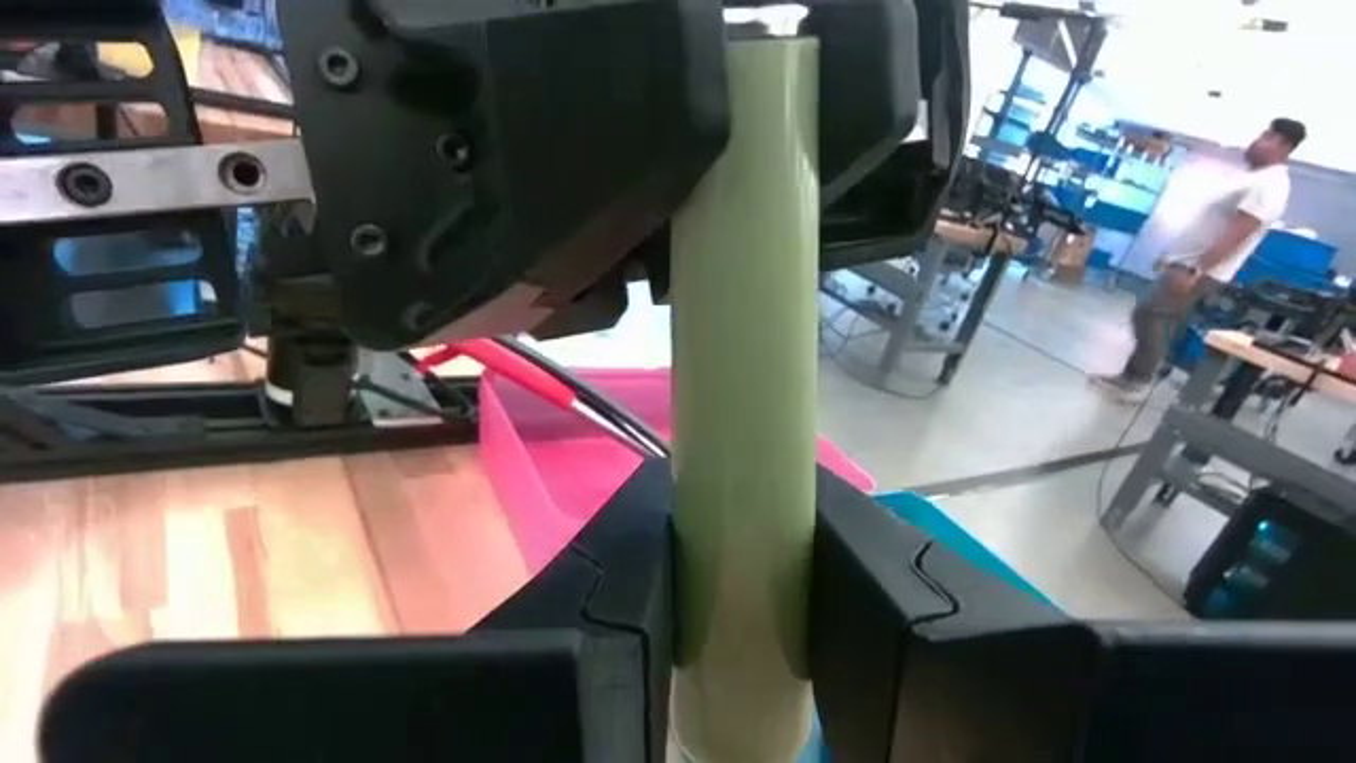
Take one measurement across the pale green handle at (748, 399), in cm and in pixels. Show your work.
Actual size ~ 1.6 cm
Edges: (671, 398), (815, 400)
Apparent size = sqrt((815 - 671)**2 + (400 - 398)**2) = 144 px
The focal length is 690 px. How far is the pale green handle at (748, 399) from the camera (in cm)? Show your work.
Depth = focal length * actual size / apparent size = 690 * 1.6 / 144 = 7.7 cm
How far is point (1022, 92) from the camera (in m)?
4.209
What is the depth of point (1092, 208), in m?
5.092
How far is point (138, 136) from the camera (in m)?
0.113
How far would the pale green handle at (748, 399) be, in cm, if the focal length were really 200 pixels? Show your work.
Depth = focal length * actual size / apparent size = 200 * 1.6 / 144 = 2.2 cm
